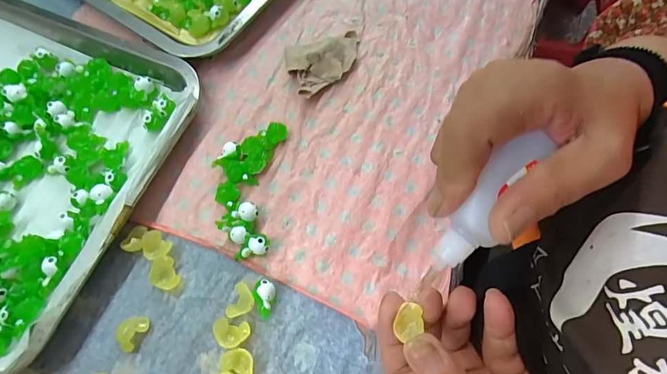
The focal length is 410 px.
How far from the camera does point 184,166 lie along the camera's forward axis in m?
0.329

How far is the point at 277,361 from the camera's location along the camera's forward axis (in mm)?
274

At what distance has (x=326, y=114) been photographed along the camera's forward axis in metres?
0.346

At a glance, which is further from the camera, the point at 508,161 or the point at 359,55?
the point at 359,55

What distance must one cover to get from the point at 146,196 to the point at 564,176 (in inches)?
10.98

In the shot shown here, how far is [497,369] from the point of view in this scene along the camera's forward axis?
0.241 meters

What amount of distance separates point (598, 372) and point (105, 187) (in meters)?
0.332

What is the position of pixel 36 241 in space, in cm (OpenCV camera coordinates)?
(-20.6, 3.8, 28.7)

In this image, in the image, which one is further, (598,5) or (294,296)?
(598,5)

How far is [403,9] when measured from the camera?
380 millimetres

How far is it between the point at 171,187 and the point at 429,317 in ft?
0.699

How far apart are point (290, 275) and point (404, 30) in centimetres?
24.1

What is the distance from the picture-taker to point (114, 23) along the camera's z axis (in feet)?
1.203

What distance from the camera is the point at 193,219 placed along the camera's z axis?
0.309 metres

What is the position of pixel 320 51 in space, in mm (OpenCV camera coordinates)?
(-11, -114, 344)

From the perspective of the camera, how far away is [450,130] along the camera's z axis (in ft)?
0.612

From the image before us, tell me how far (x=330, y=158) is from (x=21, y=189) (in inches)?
9.37

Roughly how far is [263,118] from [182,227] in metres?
0.111

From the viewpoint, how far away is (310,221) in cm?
31.4

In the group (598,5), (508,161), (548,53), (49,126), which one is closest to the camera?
(508,161)

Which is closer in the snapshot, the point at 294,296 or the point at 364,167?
the point at 294,296

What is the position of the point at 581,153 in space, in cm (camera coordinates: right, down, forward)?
(11.7, -1.6, 19.2)

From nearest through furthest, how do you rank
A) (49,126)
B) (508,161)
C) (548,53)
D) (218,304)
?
1. (508,161)
2. (218,304)
3. (49,126)
4. (548,53)
